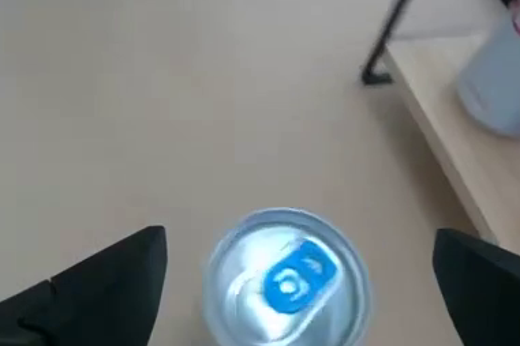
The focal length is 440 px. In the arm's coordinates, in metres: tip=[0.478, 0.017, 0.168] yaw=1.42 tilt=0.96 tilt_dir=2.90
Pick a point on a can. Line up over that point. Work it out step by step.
Can: at (284, 290)
Going straight down, the gripper lands at: (282, 290)
Gap right in the image ~ 0.001 m
Gap up in the image ~ 0.000 m
Image right, in the arm's axes = (cos(yaw), sin(yaw)) = (cos(1.42), sin(1.42)) = (0.150, 0.989)
Image up, in the arm's axes = (-sin(yaw), cos(yaw)) = (-0.989, 0.150)
Move = gap right * image right + gap up * image up = 0.001 * (0.150, 0.989) + 0.000 * (-0.989, 0.150) = (0.000, 0.001) m
Goal = tip + move = (0.478, 0.017) + (0.000, 0.001) = (0.478, 0.018) m
Distance to move = sqrt(0.000**2 + 0.001**2) = 0.001 m
Lined up before the move (within 0.02 m)? 0.001 < 0.02, so yes
